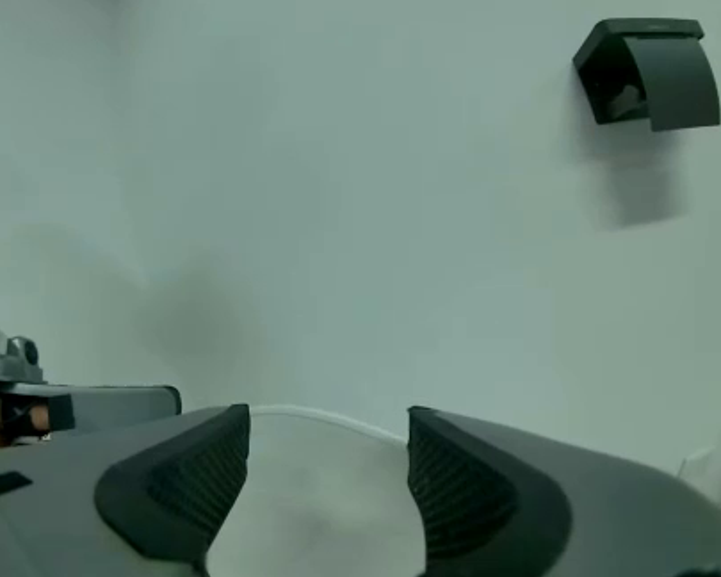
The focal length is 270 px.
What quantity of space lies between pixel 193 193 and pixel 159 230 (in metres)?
0.182

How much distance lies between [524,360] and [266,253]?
47.8 cm

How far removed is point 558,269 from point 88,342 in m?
0.990

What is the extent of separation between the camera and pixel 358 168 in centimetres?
39.2

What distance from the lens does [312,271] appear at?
46.2 centimetres

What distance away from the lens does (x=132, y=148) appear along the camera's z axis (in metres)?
0.558

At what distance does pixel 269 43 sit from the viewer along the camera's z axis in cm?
37.4

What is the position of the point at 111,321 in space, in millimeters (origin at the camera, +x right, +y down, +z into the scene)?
(-663, 102, 542)

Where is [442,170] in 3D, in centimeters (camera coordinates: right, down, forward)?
(11.9, -16.6, 35.7)

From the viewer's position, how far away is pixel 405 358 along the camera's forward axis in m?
0.446

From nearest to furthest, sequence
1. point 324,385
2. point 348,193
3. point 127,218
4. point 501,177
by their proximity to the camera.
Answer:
point 501,177 → point 348,193 → point 324,385 → point 127,218

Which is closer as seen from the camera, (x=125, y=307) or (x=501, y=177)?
(x=501, y=177)

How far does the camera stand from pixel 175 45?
0.435m

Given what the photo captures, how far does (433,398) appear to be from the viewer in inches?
17.59

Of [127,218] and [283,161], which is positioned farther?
[127,218]

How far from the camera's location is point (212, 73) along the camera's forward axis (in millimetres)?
425

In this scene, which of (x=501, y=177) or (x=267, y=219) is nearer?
(x=501, y=177)

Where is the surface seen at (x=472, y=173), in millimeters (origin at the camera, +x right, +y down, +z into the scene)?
(159, -157, 347)

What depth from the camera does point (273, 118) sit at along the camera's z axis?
16.25 inches

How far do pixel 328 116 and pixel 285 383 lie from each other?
0.525 m

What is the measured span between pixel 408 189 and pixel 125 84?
3.149ft

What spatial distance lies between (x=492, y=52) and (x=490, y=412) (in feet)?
1.813

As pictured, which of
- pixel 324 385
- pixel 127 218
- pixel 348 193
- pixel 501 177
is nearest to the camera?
pixel 501 177
